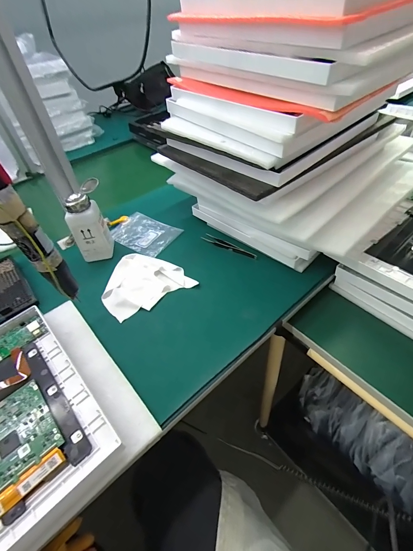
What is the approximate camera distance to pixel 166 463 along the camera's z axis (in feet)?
1.806

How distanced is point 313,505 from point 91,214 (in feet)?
3.362

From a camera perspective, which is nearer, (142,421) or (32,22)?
(142,421)

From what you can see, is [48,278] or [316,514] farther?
[316,514]

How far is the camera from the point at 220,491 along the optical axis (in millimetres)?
432

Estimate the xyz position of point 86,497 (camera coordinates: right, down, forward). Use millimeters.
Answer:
(-119, 220, 275)

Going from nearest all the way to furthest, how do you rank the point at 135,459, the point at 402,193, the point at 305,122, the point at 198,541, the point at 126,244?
the point at 135,459 < the point at 305,122 < the point at 198,541 < the point at 402,193 < the point at 126,244

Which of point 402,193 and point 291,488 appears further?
point 291,488

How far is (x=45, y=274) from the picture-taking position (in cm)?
34.7

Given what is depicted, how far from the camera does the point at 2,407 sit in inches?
12.65

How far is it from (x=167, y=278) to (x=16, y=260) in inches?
11.93

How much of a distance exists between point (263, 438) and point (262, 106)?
0.936 metres

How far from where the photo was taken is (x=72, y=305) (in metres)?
0.442

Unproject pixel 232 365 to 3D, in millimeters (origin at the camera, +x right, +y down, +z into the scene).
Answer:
(35, 119, 368)

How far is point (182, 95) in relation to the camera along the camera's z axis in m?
0.451

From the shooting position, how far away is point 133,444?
0.984ft

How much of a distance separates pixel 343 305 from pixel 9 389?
1.603ft

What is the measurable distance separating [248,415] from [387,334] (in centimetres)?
59.3

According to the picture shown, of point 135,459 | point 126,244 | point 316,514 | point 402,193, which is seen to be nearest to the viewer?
point 135,459

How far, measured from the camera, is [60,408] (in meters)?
0.322

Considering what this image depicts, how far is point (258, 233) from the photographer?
0.467m

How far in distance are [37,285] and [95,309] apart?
0.374ft

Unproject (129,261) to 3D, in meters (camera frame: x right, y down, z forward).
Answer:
(-0.141, -0.025, 0.505)
